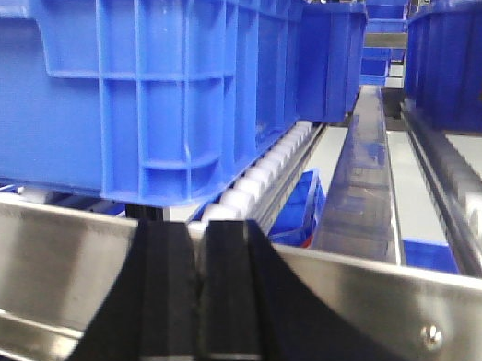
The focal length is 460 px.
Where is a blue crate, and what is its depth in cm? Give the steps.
Position in the image: (449, 29)
Edges: (443, 129), (450, 0)
Size in pixels = sqrt((450 - 443)**2 + (129 - 0)**2) = 129 px
Real size ~ 17.5 cm
Distance = focal length * real size / size in pixels = 460 * 17.5 / 129 = 62.4 cm
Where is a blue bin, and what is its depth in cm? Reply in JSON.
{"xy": [78, 68], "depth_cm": 30.2}
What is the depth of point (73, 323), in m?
0.249
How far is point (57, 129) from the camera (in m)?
0.320
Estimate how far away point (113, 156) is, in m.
0.304
